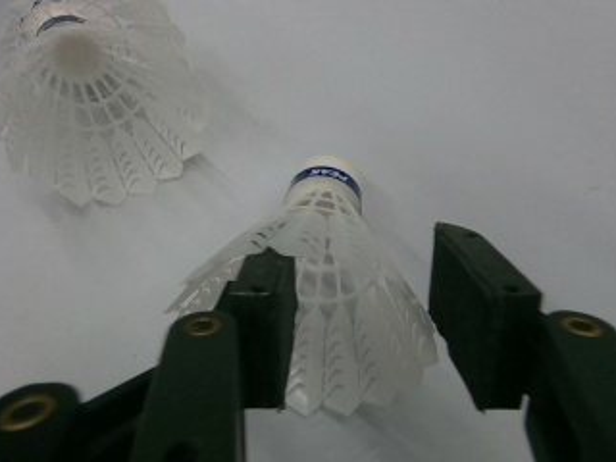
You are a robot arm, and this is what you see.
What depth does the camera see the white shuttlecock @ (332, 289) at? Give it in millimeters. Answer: 110
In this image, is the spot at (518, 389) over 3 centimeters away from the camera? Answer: yes
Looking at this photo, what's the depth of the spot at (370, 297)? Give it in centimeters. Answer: 10.8
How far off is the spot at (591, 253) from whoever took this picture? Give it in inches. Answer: 6.0
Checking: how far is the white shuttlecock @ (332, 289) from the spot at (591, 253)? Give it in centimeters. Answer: 11.0
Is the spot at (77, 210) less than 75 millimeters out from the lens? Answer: no
